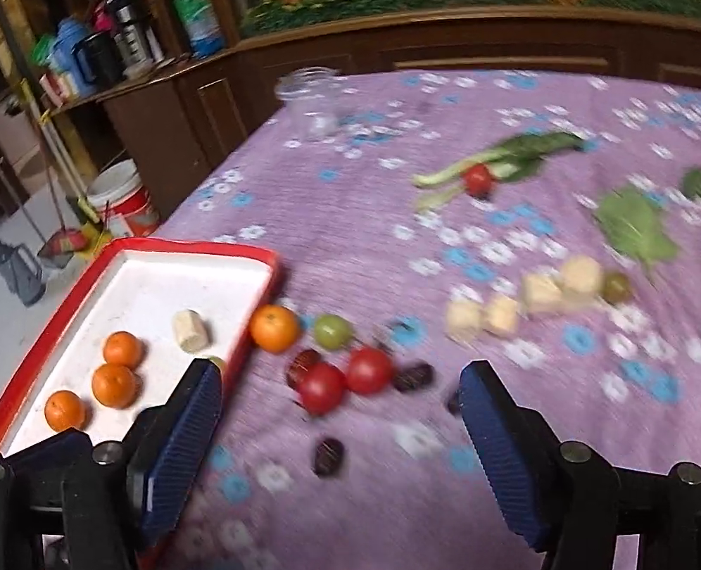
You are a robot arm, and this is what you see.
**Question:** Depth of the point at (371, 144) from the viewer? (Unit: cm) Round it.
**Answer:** 52 cm

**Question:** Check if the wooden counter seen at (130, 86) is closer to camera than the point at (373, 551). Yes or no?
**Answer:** no

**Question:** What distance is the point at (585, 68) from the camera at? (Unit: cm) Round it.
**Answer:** 105 cm

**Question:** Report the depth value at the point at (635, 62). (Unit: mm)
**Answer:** 971 mm

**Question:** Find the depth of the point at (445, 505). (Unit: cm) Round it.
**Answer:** 22 cm

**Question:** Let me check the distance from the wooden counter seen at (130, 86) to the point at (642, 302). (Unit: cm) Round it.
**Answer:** 166 cm

